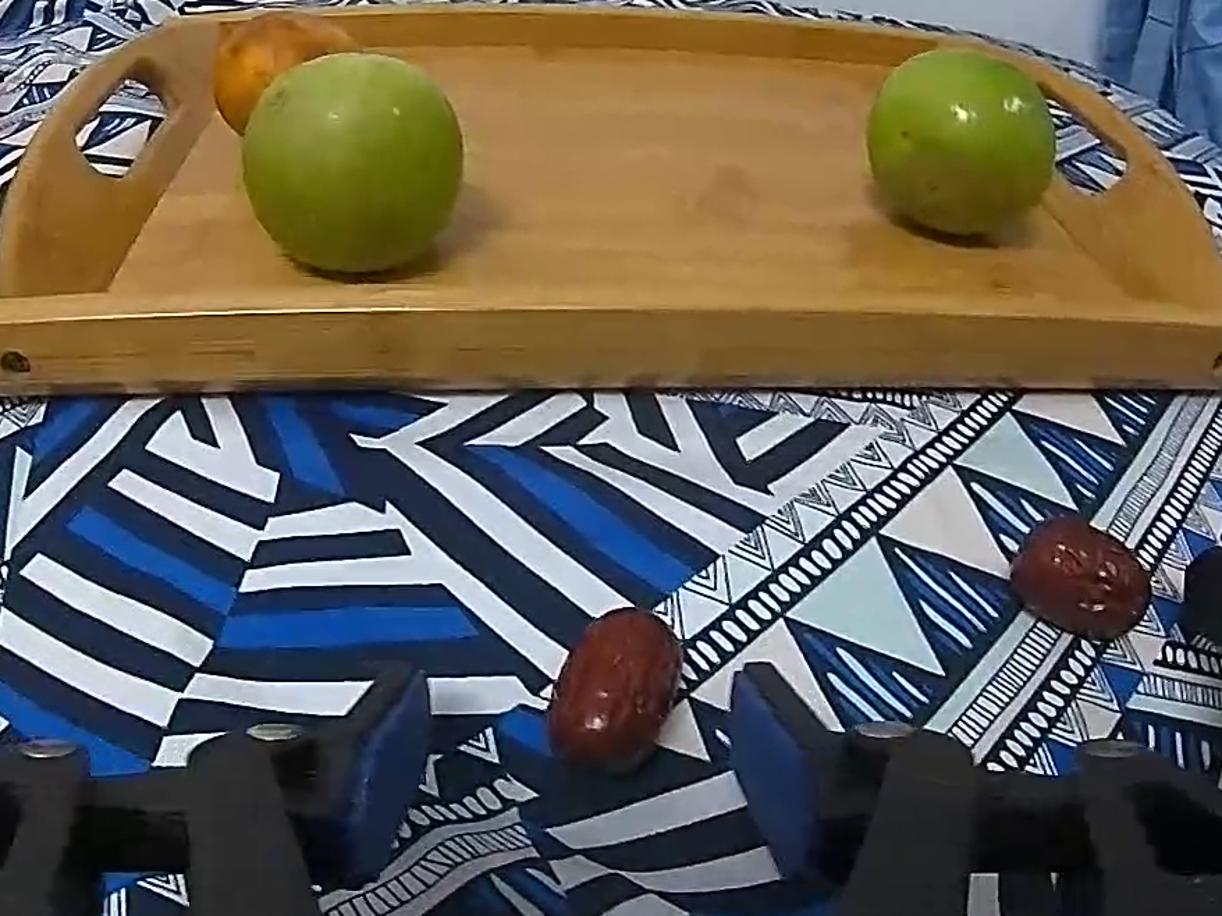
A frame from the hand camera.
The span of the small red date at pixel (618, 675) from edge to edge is 0.02 m.
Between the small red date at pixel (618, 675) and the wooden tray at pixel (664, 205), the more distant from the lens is the wooden tray.
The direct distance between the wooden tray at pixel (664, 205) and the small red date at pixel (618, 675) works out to 0.18 m.
